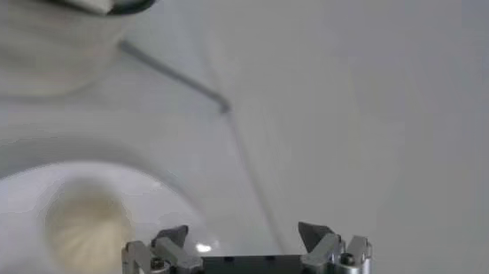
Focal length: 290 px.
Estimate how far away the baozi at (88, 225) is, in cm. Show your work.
Physical size: about 9.0 cm
Edge pixels: (70, 272), (102, 190)
Size in the image = sqrt((102 - 70)^2 + (272 - 190)^2) = 88 px
Depth = focal length * physical size / size in the image = 290 * 9.0 / 88 = 29.7 cm
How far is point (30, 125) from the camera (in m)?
0.320
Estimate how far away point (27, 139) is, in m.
0.312
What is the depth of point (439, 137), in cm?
37.4
